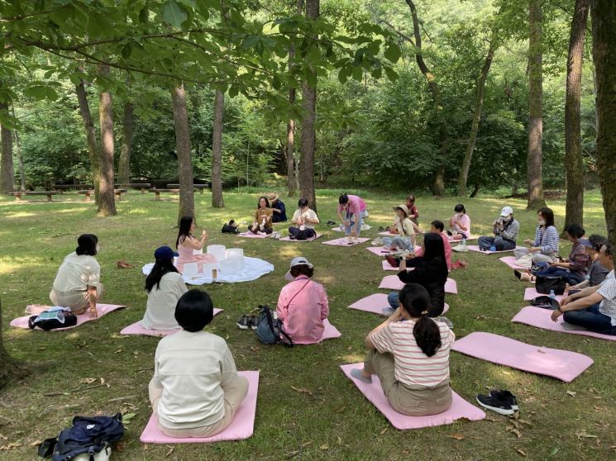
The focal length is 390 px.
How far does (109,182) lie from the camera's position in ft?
43.4

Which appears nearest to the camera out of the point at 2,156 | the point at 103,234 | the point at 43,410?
the point at 43,410

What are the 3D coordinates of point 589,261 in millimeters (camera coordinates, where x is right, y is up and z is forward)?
(4226, -466, 5930)

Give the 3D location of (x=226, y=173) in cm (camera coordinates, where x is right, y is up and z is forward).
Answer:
(-619, 428, 2981)

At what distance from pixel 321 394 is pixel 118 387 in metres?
1.81

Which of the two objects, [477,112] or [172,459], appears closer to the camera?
[172,459]

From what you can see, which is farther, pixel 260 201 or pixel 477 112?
pixel 477 112

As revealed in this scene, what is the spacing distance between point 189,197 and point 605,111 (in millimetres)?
9966

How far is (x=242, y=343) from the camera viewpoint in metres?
4.50

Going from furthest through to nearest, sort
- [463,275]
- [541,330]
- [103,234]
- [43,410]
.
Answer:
1. [103,234]
2. [463,275]
3. [541,330]
4. [43,410]

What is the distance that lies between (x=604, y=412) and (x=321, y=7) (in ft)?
50.6

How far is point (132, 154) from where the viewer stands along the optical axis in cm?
2897

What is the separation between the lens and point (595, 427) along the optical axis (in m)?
3.04

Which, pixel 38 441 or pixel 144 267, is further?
pixel 144 267

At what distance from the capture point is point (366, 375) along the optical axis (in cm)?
362

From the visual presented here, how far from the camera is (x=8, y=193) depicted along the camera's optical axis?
20531 mm

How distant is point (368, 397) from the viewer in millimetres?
3398

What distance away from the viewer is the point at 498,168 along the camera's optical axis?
24625 millimetres

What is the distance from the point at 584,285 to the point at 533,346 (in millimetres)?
1698

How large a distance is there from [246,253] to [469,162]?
16.8 m

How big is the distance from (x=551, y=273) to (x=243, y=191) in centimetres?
2427

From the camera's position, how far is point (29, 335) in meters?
4.60

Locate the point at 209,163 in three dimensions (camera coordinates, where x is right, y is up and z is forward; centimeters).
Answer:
(-734, 496, 2942)
